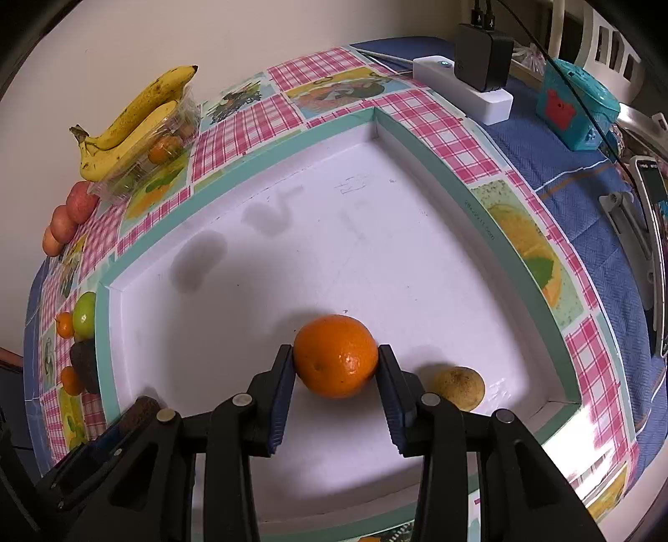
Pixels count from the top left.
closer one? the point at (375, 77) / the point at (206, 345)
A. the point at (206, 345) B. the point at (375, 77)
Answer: A
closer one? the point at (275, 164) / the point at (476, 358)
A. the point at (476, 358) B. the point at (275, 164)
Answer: A
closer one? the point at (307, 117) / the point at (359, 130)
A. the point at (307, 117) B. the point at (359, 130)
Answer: B
